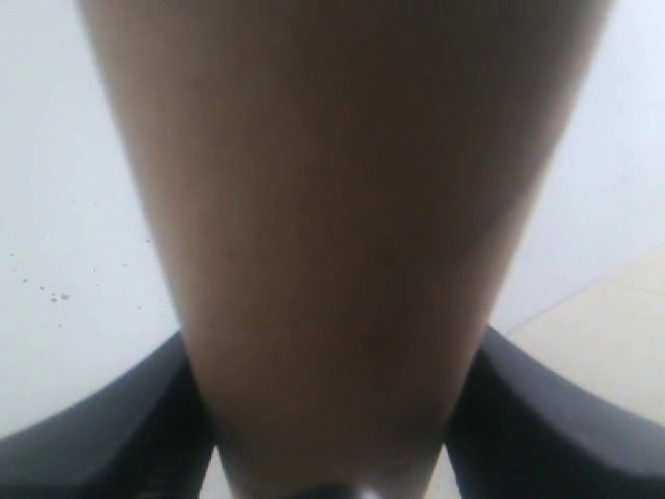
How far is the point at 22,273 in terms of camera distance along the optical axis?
47.9cm

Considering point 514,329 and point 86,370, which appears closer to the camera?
point 86,370

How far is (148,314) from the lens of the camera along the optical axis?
0.544m

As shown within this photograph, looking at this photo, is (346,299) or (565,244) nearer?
(346,299)

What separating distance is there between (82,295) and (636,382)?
2.383ft

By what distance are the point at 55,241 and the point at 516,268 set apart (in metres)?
0.673

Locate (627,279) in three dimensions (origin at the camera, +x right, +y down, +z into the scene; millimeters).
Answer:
(574, 102, 1001)

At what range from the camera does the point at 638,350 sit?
793mm

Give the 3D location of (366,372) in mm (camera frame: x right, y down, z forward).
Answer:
(5, 21, 75)

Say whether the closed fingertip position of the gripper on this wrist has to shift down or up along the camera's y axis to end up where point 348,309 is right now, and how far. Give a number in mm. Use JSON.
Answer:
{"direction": "up", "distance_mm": 21}

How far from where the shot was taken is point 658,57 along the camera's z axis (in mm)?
908

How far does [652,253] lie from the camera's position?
1.035 metres

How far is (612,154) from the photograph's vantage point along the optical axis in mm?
903

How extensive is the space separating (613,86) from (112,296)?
0.832m

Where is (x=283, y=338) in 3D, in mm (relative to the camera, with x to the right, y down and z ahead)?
(-6, 15, 70)

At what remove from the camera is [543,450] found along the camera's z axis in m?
0.072

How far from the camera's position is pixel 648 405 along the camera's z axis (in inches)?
26.77

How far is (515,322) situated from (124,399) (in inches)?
34.56

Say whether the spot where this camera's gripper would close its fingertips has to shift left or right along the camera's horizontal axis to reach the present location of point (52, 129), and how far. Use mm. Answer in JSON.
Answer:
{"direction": "left", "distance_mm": 246}

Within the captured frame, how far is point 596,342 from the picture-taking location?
2.739 ft

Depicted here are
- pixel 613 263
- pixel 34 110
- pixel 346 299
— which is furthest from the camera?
pixel 613 263

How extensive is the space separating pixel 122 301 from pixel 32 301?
7.9 centimetres

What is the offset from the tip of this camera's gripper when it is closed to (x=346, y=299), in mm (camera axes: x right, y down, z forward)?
(0, -22, -54)

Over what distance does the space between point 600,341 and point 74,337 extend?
0.766 meters

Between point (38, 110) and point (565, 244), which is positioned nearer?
point (38, 110)

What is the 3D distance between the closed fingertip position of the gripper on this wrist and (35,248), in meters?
0.454

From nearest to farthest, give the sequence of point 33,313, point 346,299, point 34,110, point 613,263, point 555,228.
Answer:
point 346,299 → point 34,110 → point 33,313 → point 555,228 → point 613,263
